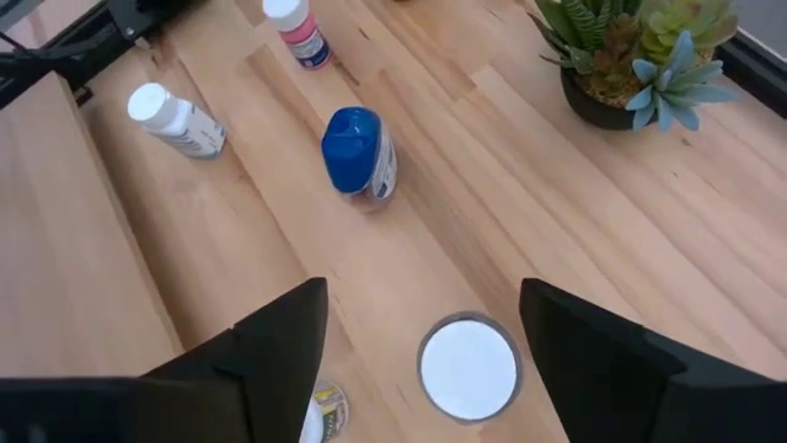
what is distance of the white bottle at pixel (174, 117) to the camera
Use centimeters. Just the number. 36.8
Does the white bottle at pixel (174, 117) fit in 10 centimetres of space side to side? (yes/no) yes
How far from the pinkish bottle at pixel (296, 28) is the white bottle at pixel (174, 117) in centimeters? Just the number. 14.1
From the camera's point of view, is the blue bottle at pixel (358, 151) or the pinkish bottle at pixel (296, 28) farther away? pinkish bottle
